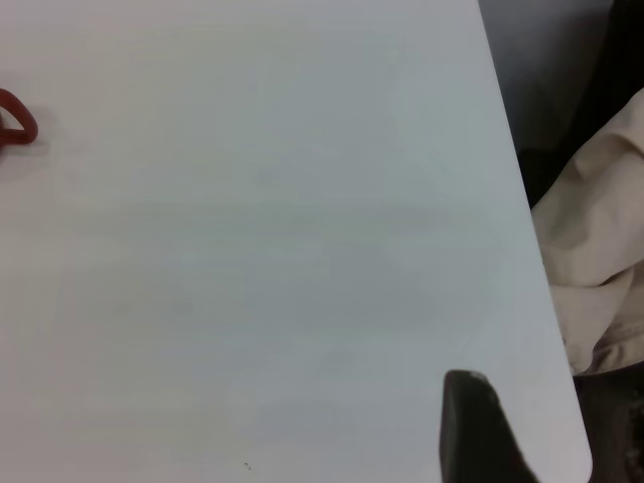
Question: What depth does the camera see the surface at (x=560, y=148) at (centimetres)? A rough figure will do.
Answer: 118

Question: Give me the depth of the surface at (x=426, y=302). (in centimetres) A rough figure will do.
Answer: 51

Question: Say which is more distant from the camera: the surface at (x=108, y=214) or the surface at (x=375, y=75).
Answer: surface at (x=375, y=75)

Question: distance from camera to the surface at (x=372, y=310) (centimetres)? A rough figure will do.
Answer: 51

